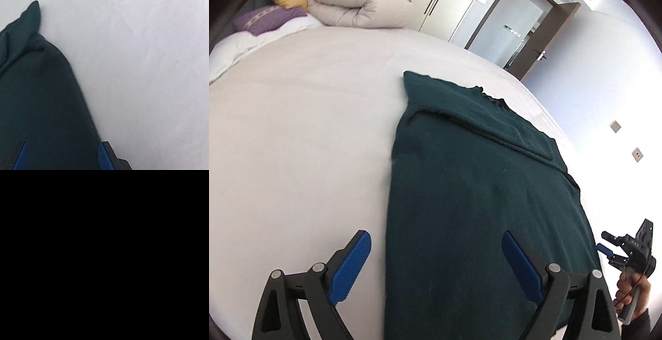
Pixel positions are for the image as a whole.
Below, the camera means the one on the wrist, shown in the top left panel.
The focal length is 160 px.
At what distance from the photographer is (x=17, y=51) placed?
0.302m

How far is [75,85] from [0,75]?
20.1cm

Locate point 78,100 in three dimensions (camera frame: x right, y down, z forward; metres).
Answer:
(-0.033, 0.020, 0.207)

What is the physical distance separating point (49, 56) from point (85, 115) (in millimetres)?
127

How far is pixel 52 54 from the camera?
0.257m

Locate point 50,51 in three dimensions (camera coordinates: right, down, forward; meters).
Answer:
(-0.089, -0.058, 0.261)

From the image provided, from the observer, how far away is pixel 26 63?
281 mm

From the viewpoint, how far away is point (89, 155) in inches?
6.56

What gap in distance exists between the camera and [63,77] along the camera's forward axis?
23.2 cm

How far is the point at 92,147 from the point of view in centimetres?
17.1

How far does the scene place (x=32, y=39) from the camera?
0.302 metres

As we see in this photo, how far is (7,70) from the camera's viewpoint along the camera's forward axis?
300mm

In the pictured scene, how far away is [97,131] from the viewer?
18.1cm

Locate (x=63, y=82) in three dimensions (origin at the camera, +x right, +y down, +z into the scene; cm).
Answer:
(-5.7, -0.4, 22.8)
